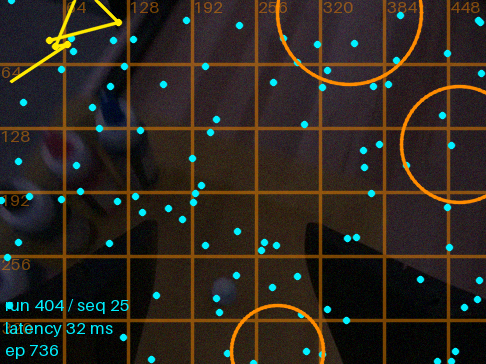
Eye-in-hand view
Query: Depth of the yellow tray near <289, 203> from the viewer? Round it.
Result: That's 0.30 m.
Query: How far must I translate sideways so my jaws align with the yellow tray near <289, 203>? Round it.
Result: Estimate: 0.06 m right.
